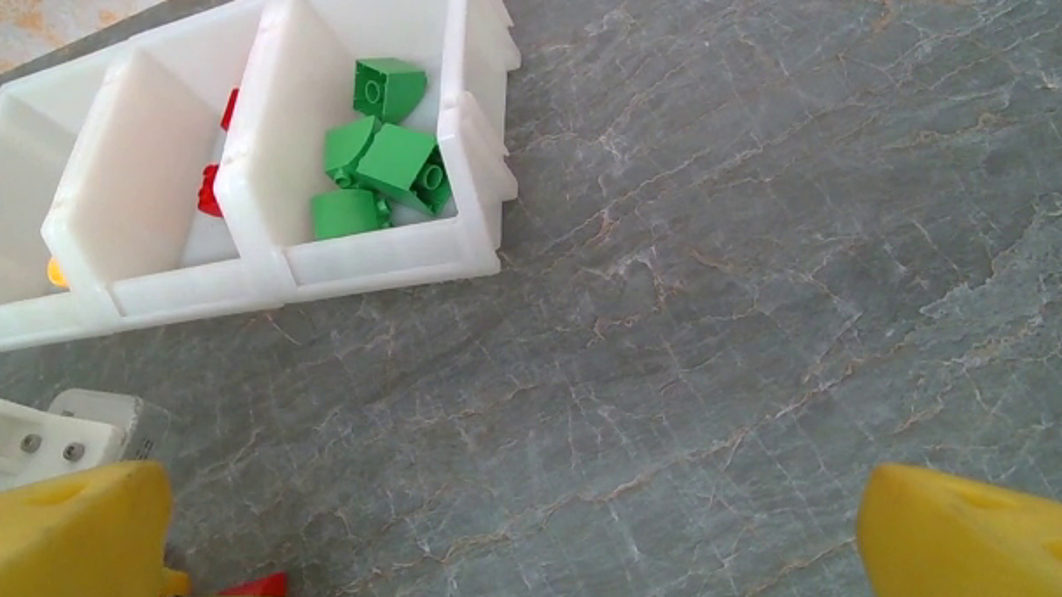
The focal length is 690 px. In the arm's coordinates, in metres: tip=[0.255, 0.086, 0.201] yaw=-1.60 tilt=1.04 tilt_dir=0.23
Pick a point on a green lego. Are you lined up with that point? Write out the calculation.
Green lego: pixel (389, 91)
Spot straight below the gripper: (726, 585)
Offset right in the image ≈ -0.146 m
Offset up in the image ≈ 0.260 m
Image right, in the arm's axes = (cos(yaw), sin(yaw)) = (cos(-1.60), sin(-1.60)) = (-0.029, -1.000)
Image up, in the arm's axes = (-sin(yaw), cos(yaw)) = (1.000, -0.029)
Move = offset right × image right + offset up × image up = -0.146 × (-0.029, -1.000) + 0.260 × (1.000, -0.029) = (0.264, 0.138) m
New position = tip + move = (0.255, 0.086) + (0.264, 0.138) = (0.519, 0.224) m
Distance to move = √(0.264² + 0.138²) = 0.298 m
Lined up (within 0.02 m)? 0.298 ≥ 0.02, so no
